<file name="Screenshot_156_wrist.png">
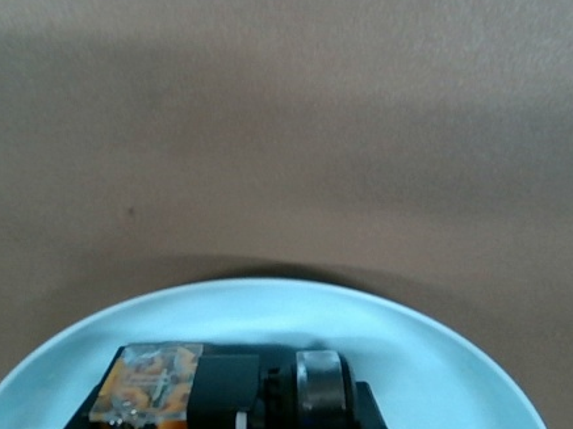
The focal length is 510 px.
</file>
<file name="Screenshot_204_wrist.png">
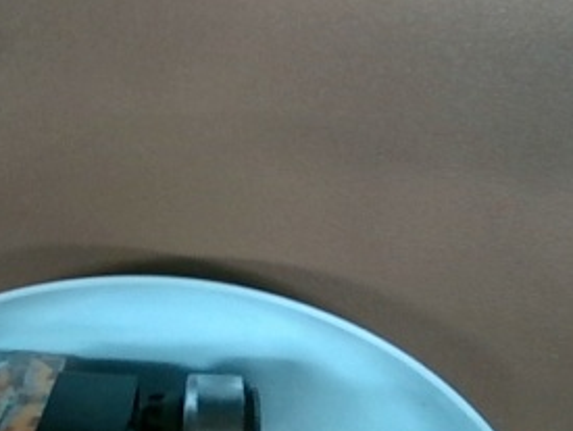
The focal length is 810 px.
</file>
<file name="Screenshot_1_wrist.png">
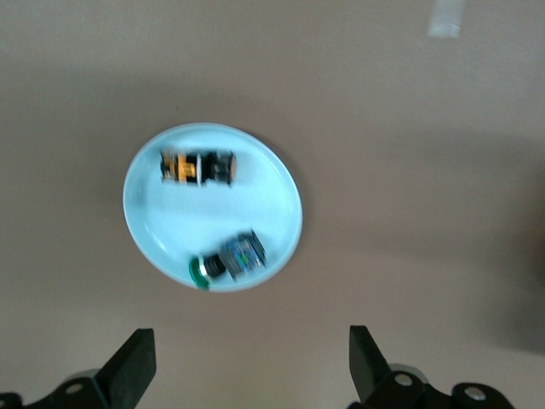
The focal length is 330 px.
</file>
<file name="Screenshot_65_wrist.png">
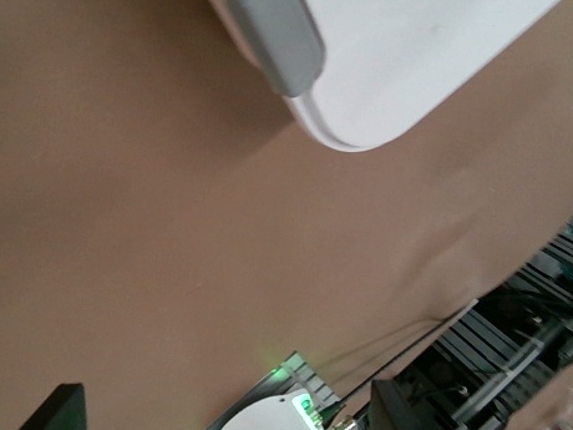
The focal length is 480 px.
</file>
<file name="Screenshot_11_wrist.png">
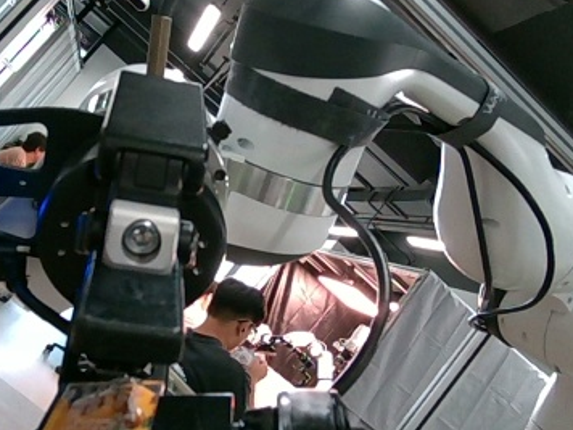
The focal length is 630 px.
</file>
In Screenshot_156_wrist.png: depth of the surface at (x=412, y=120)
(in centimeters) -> 14
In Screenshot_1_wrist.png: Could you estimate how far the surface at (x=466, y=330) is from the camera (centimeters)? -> 40
